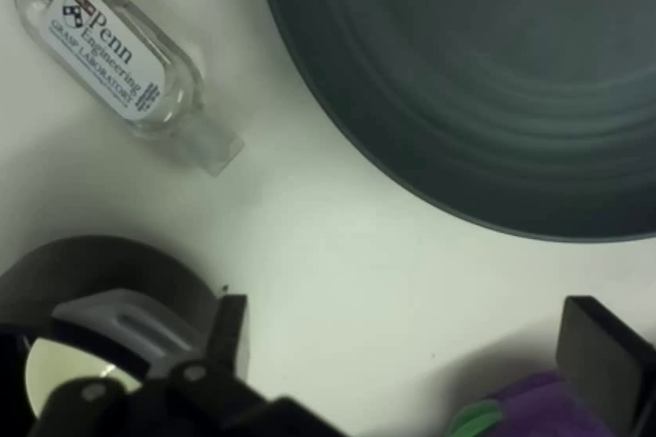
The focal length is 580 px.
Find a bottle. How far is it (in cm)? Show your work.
Location: (100, 36)
Endpoints: (88, 89), (152, 22)
Span in the image = √((152 − 88)² + (89 − 22)²) = 93 px
Real span ≈ 3.4 cm
Distance from the camera = focal length × real span / span in the image = 580 × 3.4 / 93 = 21.2 cm
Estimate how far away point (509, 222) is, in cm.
21.9
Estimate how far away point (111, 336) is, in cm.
17.0
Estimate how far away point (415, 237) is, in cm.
25.4
